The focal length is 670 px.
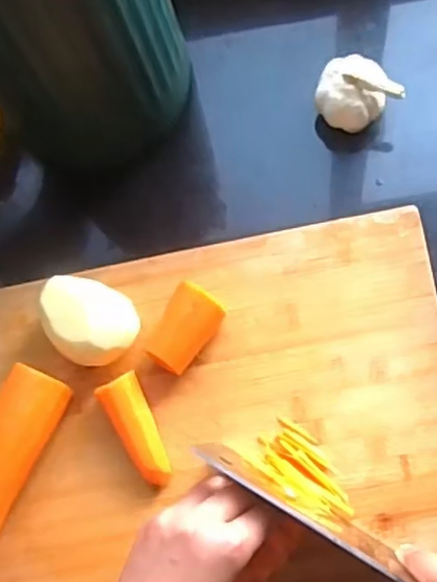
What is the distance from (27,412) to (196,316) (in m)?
0.131

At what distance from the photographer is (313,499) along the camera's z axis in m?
0.439

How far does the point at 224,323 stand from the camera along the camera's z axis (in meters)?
0.498

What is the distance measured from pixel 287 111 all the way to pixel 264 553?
35.1cm

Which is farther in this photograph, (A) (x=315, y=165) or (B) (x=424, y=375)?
(A) (x=315, y=165)

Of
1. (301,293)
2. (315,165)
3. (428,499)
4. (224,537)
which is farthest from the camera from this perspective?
(315,165)

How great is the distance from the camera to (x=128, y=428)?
46.3 centimetres

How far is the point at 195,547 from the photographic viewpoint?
1.194ft

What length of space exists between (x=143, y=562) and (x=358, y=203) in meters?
0.320

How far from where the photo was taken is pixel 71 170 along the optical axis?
0.593 m

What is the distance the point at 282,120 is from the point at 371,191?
9.4 cm

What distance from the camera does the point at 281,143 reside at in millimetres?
568

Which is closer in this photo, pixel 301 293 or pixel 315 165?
pixel 301 293

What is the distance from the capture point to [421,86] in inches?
23.46

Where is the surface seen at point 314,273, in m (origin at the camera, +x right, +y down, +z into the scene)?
(0.073, -0.011, 0.504)

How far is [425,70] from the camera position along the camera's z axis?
0.603m

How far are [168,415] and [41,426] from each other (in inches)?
3.41

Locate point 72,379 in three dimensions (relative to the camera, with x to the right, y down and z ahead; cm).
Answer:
(-10.5, 6.7, 49.9)

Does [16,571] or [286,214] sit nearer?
[16,571]

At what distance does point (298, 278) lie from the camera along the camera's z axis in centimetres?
50.5

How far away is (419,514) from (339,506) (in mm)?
58

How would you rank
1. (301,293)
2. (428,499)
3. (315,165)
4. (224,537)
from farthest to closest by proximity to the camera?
(315,165)
(301,293)
(428,499)
(224,537)

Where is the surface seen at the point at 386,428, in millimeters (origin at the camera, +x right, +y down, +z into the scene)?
(120, 99, 462)
